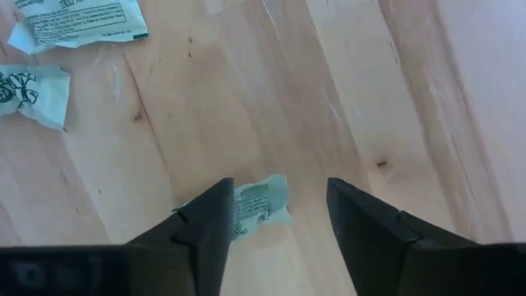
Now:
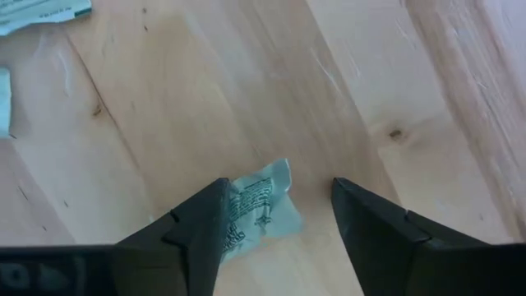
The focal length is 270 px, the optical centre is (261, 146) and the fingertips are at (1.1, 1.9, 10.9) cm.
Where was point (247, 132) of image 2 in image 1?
[262, 147]
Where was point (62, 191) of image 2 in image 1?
[98, 180]
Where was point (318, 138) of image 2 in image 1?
[319, 158]
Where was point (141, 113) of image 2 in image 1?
[175, 122]
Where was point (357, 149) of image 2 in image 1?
[350, 171]
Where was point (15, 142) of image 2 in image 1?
[65, 135]
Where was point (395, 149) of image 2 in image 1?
[381, 176]
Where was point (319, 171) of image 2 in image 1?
[317, 186]
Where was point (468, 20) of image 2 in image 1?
[446, 81]
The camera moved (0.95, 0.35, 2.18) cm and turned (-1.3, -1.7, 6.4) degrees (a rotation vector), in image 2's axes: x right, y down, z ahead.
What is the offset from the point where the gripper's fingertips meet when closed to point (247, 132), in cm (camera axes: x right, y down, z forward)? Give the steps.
Match in image 1: (262, 147)
Lens distortion: small
Corrected for the turn = (262, 147) rotated by (1.3, 1.7, -6.4) degrees = (270, 140)
Shift in x = 270 - 247 = 23 px
Pixels from centre = 270 - 261 = 9 px
Depth = (focal length · move right - pixels from centre · move ahead) / shift = (270 · 0.95 - 9 · 2.18) / 23 = (256.5 - 19.62) / 23 = 236.88 / 23 = 10.3 cm
Right of the camera = (x - centre x) · depth / focal length = (247 - 261) · 10.3 / 270 = -0.5 cm
Down from the camera = (y - centre y) · depth / focal length = (132 - 146) · 10.3 / 270 = -0.5 cm
Offset = (right, down, depth) - fingertips = (-0.5, -0.5, 10.3) - (1.1, 1.9, 10.9) = (-1.6, -2.4, -0.6) cm
If I closed now, would that point be between the fingertips? no
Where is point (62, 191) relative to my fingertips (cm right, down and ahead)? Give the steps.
Match in image 1: (98, 180)
Lens distortion: small
Corrected for the turn = (98, 180) rotated by (1.3, 1.7, -6.4) degrees = (114, 190)
Shift in x = 114 - 62 = 52 px
Pixels from centre = 114 - 261 = -147 px
Depth = (focal length · move right - pixels from centre · move ahead) / shift = (270 · 0.95 - (-147) · 2.18) / 52 = (256.5 - (-320.46)) / 52 = 576.96 / 52 = 11.1 cm
Right of the camera = (x - centre x) · depth / focal length = (62 - 261) · 11.1 / 270 = -8.2 cm
Down from the camera = (y - centre y) · depth / focal length = (191 - 146) · 11.1 / 270 = 1.9 cm
Offset = (right, down, depth) - fingertips = (-8.2, 1.9, 11.1) - (1.1, 1.9, 10.9) = (-9.3, 0.0, 0.2) cm
If I closed now, would that point be between the fingertips? no
